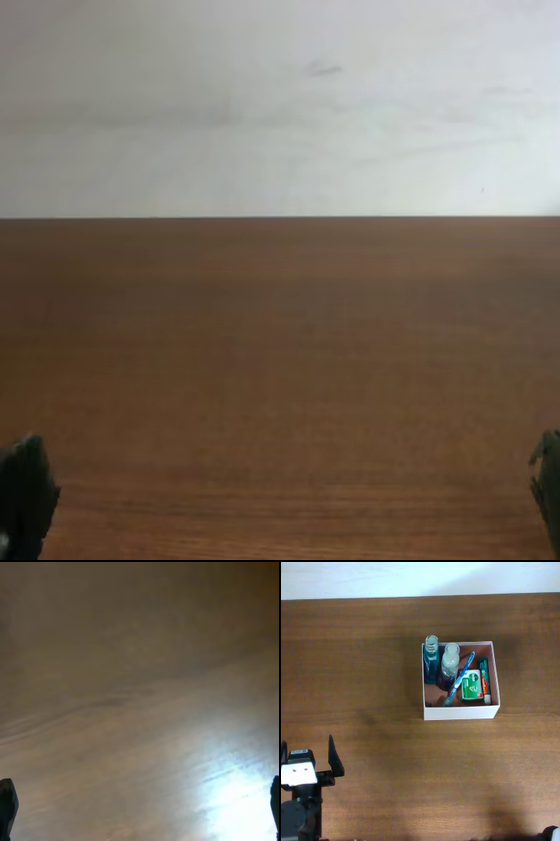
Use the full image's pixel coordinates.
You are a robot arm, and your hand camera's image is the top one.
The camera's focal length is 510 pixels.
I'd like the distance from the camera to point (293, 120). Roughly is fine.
58 centimeters
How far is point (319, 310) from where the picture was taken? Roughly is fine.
44 centimeters
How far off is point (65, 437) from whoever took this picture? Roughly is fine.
33 centimeters
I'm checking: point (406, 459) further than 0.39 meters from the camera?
no
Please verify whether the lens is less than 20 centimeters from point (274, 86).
no
